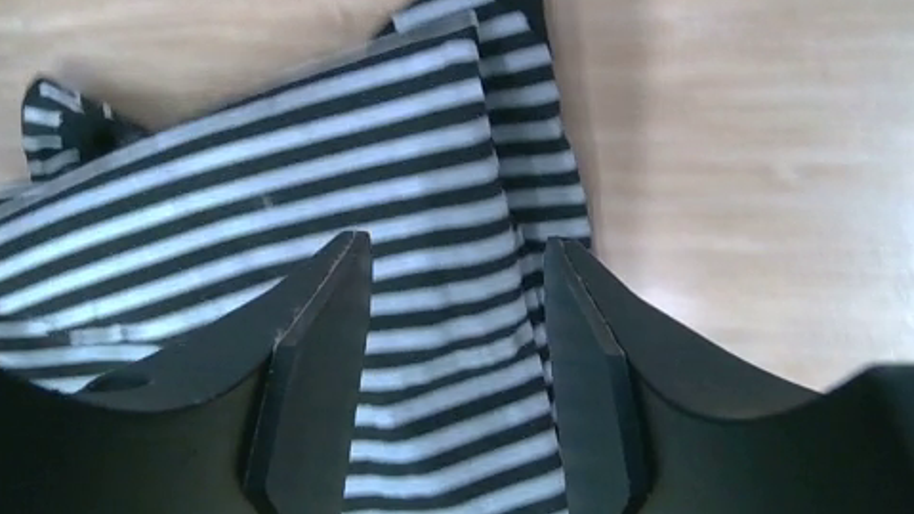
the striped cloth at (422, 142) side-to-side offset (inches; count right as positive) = -0.3
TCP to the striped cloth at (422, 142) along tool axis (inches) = 1.5
